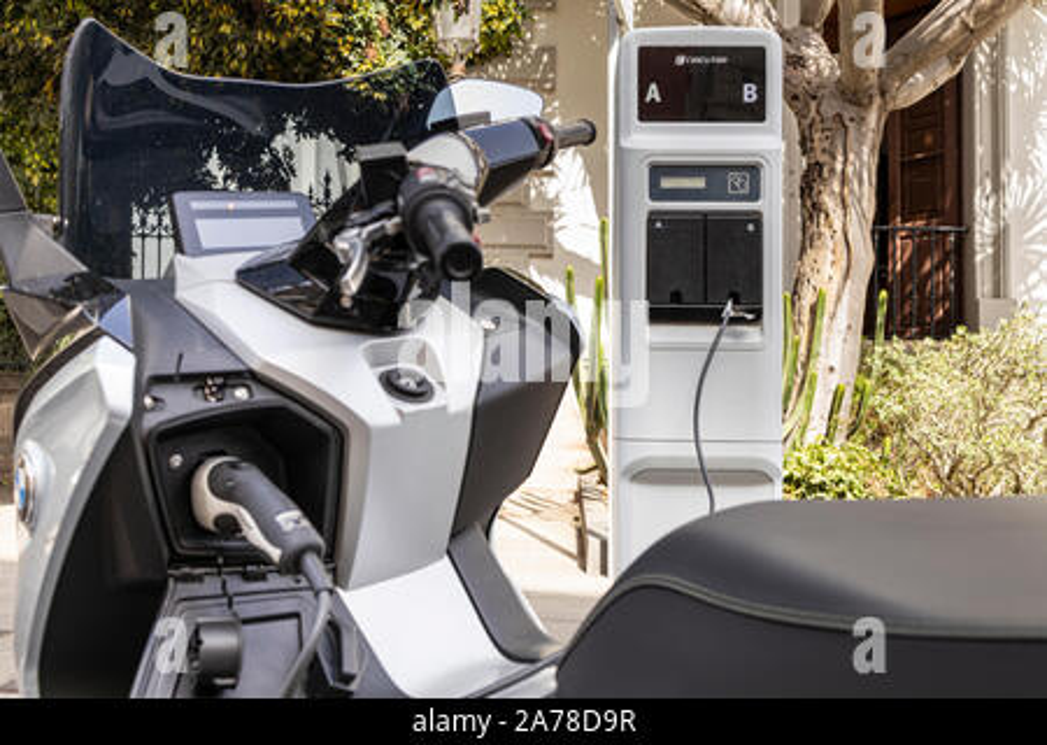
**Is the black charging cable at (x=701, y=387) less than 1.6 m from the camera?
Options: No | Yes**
No

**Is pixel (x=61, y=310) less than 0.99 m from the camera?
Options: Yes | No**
No

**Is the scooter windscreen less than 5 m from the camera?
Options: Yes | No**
Yes

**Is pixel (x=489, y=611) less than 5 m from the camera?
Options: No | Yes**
Yes

